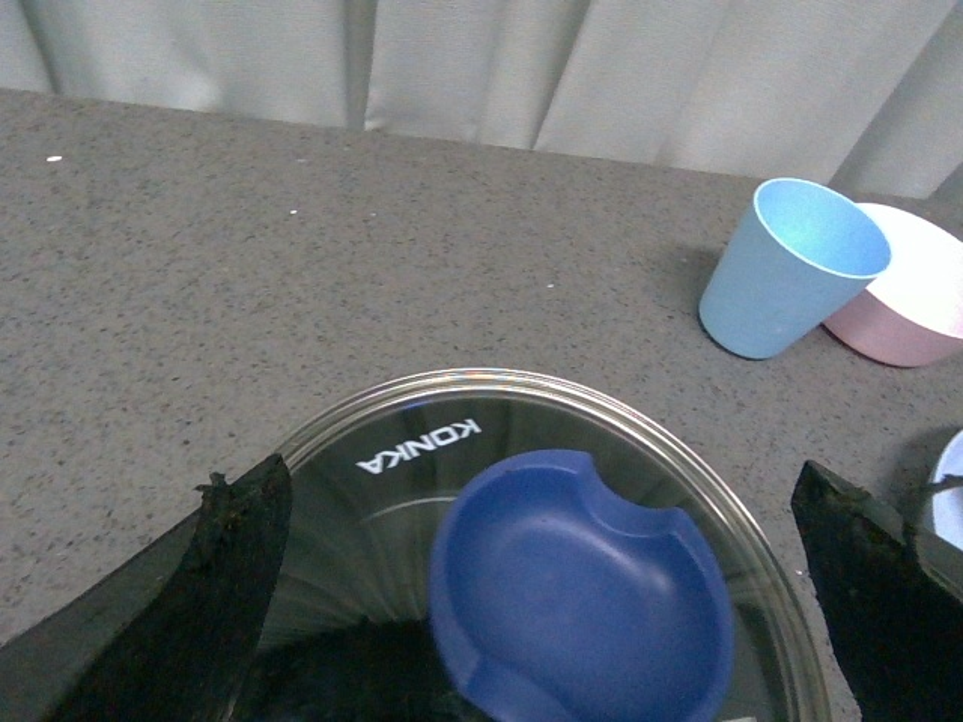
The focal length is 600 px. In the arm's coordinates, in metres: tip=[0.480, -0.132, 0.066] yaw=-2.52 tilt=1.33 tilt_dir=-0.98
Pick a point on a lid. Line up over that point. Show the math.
Lid: pixel (385, 459)
Where the gripper would land: (511, 554)
Error right in the image ~ -0.028 m
Error up in the image ~ 0.050 m
Image right, in the arm's axes = (cos(yaw), sin(yaw)) = (cos(-2.52), sin(-2.52)) = (-0.813, -0.582)
Image up, in the arm's axes = (-sin(yaw), cos(yaw)) = (0.582, -0.813)
Move = error right * image right + error up * image up = -0.028 * (-0.813, -0.582) + 0.050 * (0.582, -0.813) = (0.052, -0.024) m
New position = tip + move = (0.480, -0.132) + (0.052, -0.024) = (0.532, -0.156) m
Length of the move = sqrt(0.052**2 + (-0.024)**2) = 0.057 m
Lined up to begin with (within 0.02 m)? 0.057 >= 0.02, so no
